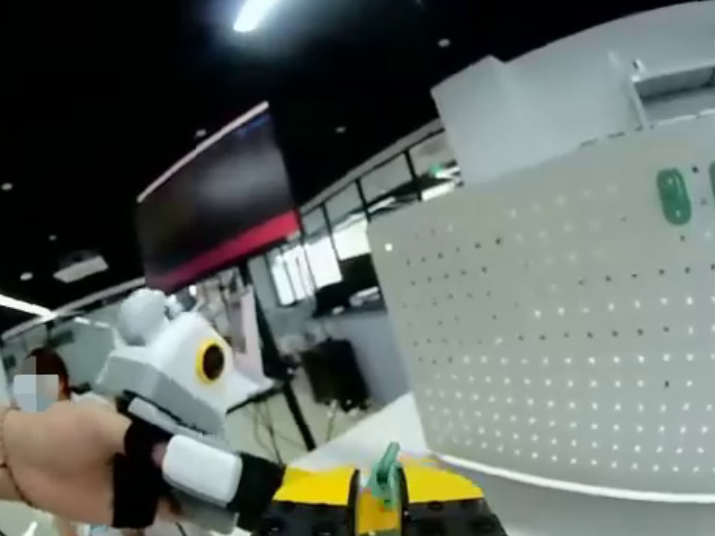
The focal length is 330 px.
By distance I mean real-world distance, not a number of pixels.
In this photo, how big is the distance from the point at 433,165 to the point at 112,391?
3994 mm

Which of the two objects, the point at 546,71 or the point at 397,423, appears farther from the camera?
the point at 546,71

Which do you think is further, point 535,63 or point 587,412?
point 535,63

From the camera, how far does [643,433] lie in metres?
0.199

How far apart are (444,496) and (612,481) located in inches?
13.36

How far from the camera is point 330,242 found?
547.8cm

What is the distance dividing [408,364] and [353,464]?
0.722 ft

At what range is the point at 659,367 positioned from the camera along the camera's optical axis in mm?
189

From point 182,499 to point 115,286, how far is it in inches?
253.06

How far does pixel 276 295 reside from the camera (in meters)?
5.555

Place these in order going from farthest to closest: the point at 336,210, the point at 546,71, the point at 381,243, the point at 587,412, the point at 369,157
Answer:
the point at 336,210, the point at 369,157, the point at 546,71, the point at 381,243, the point at 587,412

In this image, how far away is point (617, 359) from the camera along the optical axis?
0.736 feet

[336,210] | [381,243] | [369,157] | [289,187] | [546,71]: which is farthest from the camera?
[336,210]

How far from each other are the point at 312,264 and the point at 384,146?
7.859ft

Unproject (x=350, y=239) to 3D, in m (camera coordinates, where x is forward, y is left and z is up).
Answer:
(5.224, 0.112, 0.457)

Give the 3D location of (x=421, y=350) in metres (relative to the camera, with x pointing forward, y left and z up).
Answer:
(0.423, -0.084, -0.108)

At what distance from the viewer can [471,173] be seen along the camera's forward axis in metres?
2.716

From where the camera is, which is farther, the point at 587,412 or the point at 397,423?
the point at 397,423

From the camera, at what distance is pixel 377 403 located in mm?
2627

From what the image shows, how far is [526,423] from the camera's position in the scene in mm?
312

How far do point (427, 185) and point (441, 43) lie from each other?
1.923 metres

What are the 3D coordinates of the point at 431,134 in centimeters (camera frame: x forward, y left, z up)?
(365.0, -84.8, 160.9)

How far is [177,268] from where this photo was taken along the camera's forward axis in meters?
0.824
